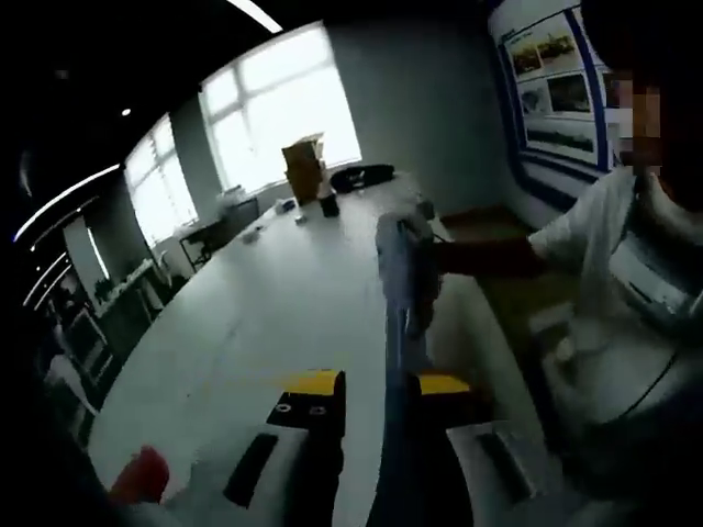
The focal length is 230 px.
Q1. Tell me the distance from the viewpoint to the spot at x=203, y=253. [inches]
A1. About 95.8 in.

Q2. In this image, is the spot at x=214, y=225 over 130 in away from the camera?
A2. Nope.

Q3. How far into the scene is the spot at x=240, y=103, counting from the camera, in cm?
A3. About 186.2 cm.

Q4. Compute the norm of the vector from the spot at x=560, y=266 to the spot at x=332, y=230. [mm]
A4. About 798 mm.

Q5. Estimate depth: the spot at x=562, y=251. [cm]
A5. About 31.9 cm.

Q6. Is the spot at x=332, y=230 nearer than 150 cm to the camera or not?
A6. Yep.

